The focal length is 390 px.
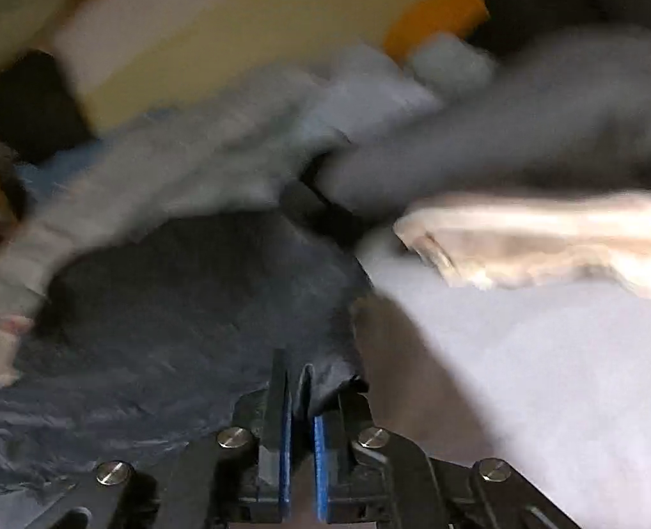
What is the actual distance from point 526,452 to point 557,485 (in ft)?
0.095

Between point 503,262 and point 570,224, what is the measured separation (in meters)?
0.072

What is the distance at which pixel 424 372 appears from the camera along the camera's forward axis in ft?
0.867

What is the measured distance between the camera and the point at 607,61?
216 millimetres

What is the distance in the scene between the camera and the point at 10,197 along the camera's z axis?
115.3cm

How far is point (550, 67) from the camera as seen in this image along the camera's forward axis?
26.2 cm

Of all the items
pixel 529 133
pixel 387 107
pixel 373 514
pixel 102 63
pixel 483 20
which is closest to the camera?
pixel 373 514

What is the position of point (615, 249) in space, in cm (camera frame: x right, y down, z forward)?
(20.6, -1.0, 22.5)

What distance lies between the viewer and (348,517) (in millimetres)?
71

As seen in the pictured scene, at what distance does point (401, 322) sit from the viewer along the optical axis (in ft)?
1.050

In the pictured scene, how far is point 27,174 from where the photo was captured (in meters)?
1.106

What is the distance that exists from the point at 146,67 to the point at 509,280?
1213 mm

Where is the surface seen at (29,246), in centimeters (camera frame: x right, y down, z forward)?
(-79.4, -4.5, 84.4)

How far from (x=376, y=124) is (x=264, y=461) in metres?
0.669

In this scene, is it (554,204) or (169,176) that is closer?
(554,204)

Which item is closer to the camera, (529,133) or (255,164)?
(529,133)

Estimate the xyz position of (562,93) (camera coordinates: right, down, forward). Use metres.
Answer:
(0.175, -0.122, 0.231)

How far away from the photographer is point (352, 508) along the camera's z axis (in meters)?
0.070

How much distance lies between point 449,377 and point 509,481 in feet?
0.639

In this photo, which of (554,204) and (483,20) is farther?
(483,20)

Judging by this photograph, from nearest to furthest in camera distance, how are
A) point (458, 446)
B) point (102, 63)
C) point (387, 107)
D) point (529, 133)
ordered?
point (458, 446), point (529, 133), point (387, 107), point (102, 63)

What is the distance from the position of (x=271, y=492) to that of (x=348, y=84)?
2.445 ft

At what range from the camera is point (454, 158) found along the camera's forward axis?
283 millimetres
